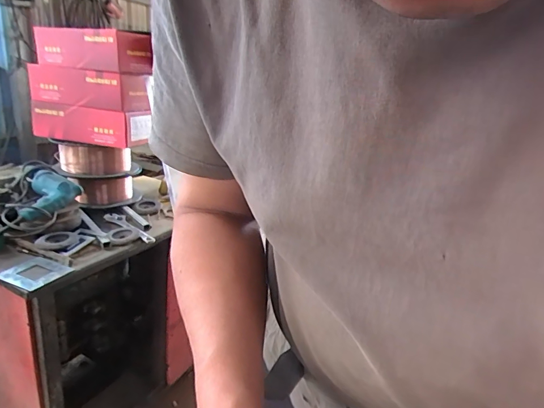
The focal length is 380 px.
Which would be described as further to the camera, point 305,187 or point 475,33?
point 305,187

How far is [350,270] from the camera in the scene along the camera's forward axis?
0.837ft

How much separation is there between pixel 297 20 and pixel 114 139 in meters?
1.109

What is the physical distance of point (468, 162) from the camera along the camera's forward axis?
186 mm

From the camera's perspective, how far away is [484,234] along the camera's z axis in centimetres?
19.6

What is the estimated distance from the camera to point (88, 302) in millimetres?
1287

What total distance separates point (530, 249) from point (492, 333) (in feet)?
0.209

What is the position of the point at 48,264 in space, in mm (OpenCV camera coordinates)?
(-554, 151, 930)

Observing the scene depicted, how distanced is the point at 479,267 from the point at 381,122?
0.097 meters

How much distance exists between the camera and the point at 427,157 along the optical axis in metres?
0.193

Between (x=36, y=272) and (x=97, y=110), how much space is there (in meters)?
0.561

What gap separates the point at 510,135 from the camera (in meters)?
0.173

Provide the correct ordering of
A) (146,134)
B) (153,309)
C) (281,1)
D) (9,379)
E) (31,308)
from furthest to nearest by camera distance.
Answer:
(153,309) → (146,134) → (9,379) → (31,308) → (281,1)

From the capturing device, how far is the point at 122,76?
1145mm

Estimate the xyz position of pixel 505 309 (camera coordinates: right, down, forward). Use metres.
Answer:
(0.131, 0.059, 0.211)

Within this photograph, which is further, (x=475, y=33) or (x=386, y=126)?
(x=386, y=126)

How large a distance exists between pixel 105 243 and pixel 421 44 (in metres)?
1.028

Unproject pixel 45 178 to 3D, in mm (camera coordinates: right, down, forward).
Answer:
(-672, -75, 1110)

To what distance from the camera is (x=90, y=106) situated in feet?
3.960

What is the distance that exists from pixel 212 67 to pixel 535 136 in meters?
0.200

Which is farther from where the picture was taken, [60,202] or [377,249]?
[60,202]

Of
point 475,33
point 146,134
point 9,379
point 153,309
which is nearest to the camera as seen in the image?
point 475,33

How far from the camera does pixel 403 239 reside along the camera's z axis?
21.8 cm
